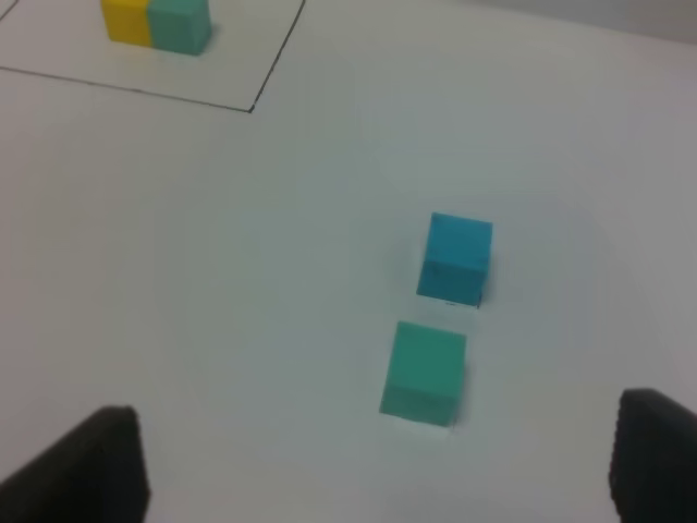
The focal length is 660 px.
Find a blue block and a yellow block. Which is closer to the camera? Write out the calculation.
Blue block: pixel (459, 250), depth ≈ 40.1 cm
Yellow block: pixel (120, 32), depth ≈ 55.1 cm
Compare the depths: 40.1 < 55.1
Answer: blue block
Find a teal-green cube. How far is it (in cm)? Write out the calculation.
Position in the image: (422, 392)
Opposite edges: (416, 421), (436, 329)
Apparent size = √((436 − 416)² + (421 − 329)²) = 94 px
Real size ≈ 5.1 cm
Depth = focal length × real size ÷ apparent size = 660 × 5.1 ÷ 94 = 35.8 cm
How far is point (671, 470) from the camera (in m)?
0.10
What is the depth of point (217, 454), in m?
0.35
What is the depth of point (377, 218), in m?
0.46
